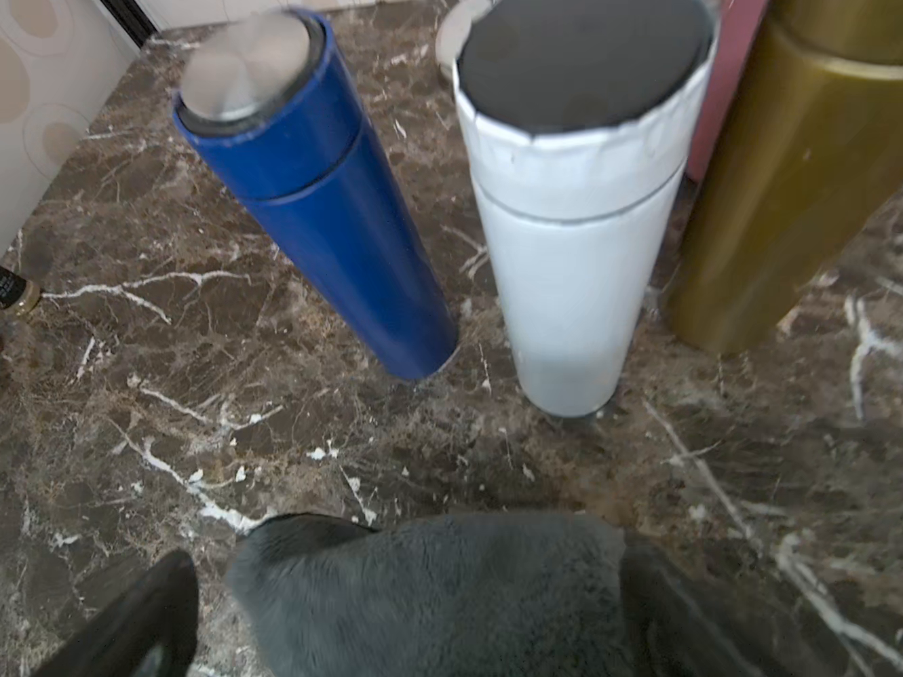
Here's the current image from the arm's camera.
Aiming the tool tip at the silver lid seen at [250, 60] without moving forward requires 5 centimeters left and 9 centimeters up.
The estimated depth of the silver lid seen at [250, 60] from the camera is 15 centimeters.
